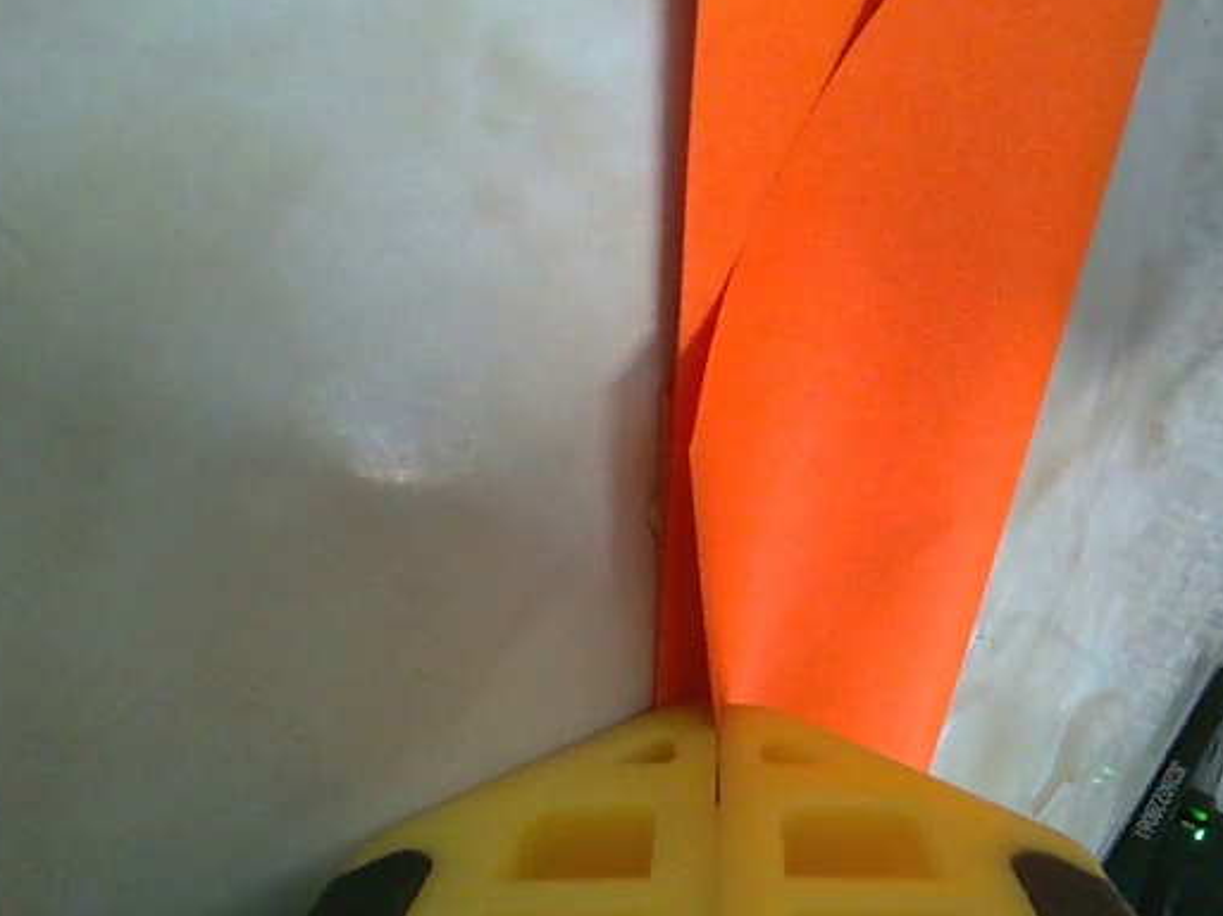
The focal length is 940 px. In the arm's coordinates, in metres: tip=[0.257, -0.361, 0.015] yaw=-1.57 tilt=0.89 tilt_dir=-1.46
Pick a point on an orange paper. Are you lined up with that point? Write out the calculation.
Orange paper: pixel (883, 268)
Going straight down, the gripper lands at: (698, 739)
Error right in the image ≈ 0.022 m
Error up in the image ≈ 0.045 m
Image right, in the arm's axes = (cos(yaw), sin(yaw)) = (cos(-1.57), sin(-1.57)) = (0.001, -1.000)
Image up, in the arm's axes = (-sin(yaw), cos(yaw)) = (1.000, 0.001)
Move = error right × image right + error up × image up = 0.022 × (0.001, -1.000) + 0.045 × (1.000, 0.001) = (0.045, -0.022) m
Goal = tip + move = (0.257, -0.361) + (0.045, -0.022) = (0.302, -0.383) m
Length of the move = √(0.045² + (-0.022)²) = 0.050 m
Lined up (within 0.02 m)? 0.050 ≥ 0.02, so no
